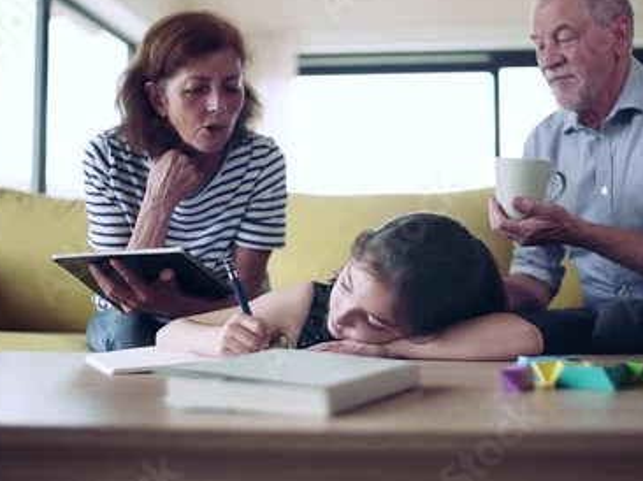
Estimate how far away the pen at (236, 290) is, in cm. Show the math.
Edges: (226, 257), (248, 315)
Actual span across the line of sight: about 7.3 cm
Apparent span = sqrt((248 - 226)^2 + (315 - 257)^2) = 62 px
Focal length: about 800 px
Depth = focal length * actual span / apparent span = 800 * 7.3 / 62 = 94.2 cm
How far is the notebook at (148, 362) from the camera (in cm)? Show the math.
Edges: (97, 370), (210, 358)
Actual span across the line of sight: about 12.1 cm
Apparent span = sqrt((210 - 97)^2 + (370 - 358)^2) = 114 px
Depth = focal length * actual span / apparent span = 800 * 12.1 / 114 = 84.9 cm
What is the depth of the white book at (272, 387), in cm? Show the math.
Edges: (157, 369), (414, 387)
Actual span across the line of sight: about 17.7 cm
Apparent span = sqrt((414 - 157)^2 + (387 - 369)^2) = 258 px
Depth = focal length * actual span / apparent span = 800 * 17.7 / 258 = 54.9 cm
